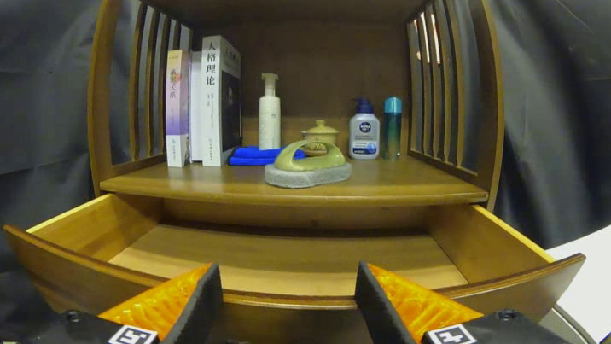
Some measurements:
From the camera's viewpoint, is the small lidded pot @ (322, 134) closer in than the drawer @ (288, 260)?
No.
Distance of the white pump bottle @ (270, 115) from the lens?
533 mm, roughly.
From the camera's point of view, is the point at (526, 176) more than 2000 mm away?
No.
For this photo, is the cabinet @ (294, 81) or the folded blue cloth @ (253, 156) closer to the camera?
The folded blue cloth, it seems.
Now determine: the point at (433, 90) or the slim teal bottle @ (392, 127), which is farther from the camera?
The slim teal bottle @ (392, 127).
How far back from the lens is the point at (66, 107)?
It's roughly 647 mm from the lens.
